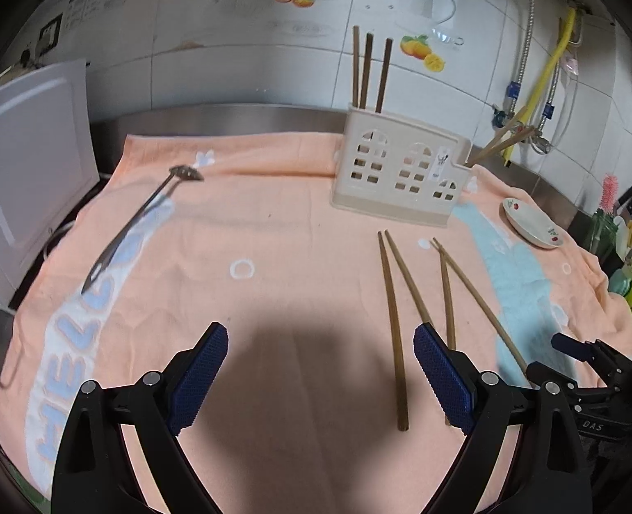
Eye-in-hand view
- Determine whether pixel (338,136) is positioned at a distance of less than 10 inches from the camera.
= Nope
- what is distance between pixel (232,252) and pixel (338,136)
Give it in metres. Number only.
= 0.272
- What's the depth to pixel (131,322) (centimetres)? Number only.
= 17.1
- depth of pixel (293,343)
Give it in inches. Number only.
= 7.5
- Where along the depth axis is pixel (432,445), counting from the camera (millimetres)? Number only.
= 135
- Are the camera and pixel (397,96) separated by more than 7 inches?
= Yep
